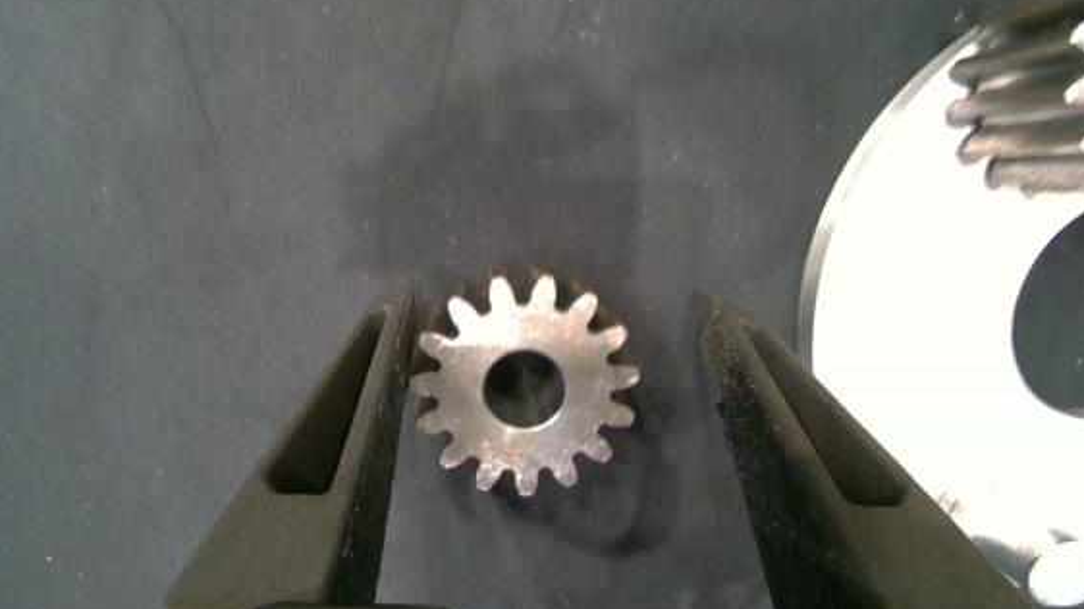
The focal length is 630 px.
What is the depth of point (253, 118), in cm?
12.7
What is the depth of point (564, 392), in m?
0.136
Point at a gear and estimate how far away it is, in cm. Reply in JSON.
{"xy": [527, 344], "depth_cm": 12.2}
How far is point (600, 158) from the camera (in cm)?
13.2
